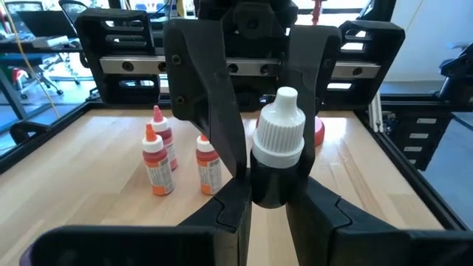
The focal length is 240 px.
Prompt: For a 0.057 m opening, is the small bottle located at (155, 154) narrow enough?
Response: yes

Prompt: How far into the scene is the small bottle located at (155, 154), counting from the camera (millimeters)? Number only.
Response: 340

